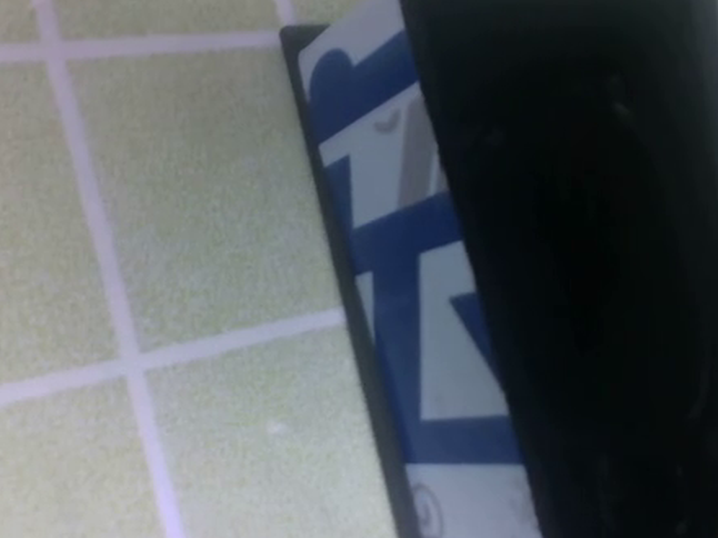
**Question:** Give me the direct distance from the spot at pixel x=369, y=261 to the spot near x=416, y=338. Measure in cm. Digits only.
**Answer:** 1.8

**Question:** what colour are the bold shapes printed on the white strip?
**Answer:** dark blue

**Question:** Can you tell how far the spot near x=416, y=338 is from the camera? Measure in cm. Digits only.
**Answer:** 15.4

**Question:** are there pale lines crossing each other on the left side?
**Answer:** yes, there are

**Question:** Report the depth value at the spot at pixel x=232, y=502. Measure in cm. Digits only.
**Answer:** 16.0

**Question:** Range to the spot at pixel x=547, y=385? Measure in cm. Digits only.
**Answer:** 13.9

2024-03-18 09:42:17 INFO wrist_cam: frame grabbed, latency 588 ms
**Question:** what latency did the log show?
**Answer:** 588 ms

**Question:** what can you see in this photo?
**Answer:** a tiled surface, a dark-edged panel with a bold print, a large black object

